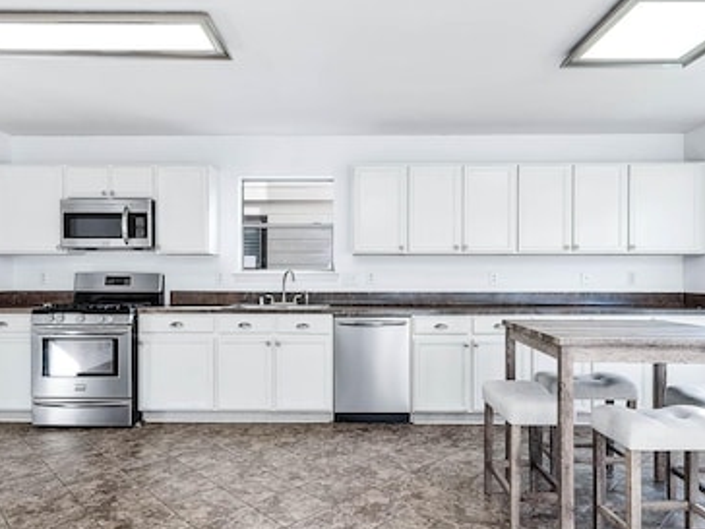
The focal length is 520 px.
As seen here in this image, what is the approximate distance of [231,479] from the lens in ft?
9.77

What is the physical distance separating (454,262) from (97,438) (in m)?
3.26

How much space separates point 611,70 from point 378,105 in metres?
1.58

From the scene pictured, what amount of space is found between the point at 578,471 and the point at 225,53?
3264 millimetres

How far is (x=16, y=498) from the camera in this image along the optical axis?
272 cm

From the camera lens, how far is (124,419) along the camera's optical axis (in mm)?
4028

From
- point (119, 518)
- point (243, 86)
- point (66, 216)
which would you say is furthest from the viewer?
point (66, 216)

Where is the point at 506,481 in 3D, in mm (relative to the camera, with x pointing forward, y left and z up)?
(2641, -797, -1126)

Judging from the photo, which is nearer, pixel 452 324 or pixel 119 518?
pixel 119 518

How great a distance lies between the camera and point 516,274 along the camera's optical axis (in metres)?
4.75

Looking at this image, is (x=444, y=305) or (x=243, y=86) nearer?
(x=243, y=86)

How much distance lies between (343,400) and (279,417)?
554 millimetres

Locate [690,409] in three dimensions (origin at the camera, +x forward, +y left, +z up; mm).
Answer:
(2174, -1432, -619)

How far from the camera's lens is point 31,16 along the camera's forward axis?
256 cm

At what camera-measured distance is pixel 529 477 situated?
9.66ft

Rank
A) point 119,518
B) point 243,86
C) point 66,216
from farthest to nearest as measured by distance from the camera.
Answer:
point 66,216, point 243,86, point 119,518

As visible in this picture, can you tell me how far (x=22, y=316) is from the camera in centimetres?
419

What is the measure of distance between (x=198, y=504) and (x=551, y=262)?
3.57 m

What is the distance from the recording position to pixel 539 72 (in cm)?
332

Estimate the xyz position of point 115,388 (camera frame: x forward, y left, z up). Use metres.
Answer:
(4.05, 1.87, -0.98)

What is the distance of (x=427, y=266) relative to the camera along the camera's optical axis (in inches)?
189

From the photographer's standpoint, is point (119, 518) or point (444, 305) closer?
point (119, 518)

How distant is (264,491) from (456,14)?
8.79ft
